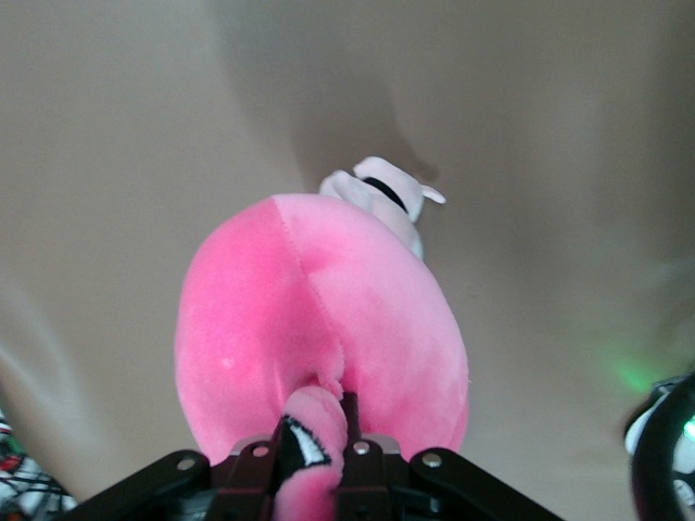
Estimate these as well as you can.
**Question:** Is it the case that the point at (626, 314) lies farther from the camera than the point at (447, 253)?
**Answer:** yes

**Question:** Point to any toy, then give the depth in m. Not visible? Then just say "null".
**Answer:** (316, 315), 0.171 m

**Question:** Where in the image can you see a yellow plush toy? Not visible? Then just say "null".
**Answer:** null

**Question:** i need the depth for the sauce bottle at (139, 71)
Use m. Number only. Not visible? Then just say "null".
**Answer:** null

